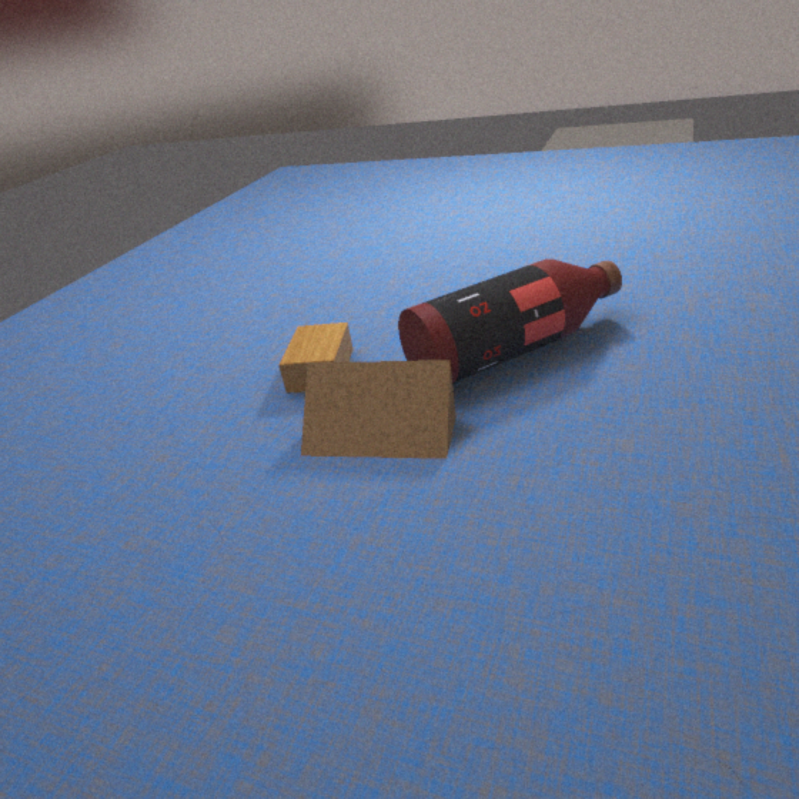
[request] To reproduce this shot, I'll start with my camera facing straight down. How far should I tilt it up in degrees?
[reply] 57
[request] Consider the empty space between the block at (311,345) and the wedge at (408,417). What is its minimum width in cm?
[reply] 3.6
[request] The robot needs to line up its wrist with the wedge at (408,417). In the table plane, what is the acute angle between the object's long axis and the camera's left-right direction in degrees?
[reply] 12
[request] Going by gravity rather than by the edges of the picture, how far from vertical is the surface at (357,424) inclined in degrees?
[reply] 45
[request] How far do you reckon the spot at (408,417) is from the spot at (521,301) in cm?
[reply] 12.8
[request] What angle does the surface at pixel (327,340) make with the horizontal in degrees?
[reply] 0
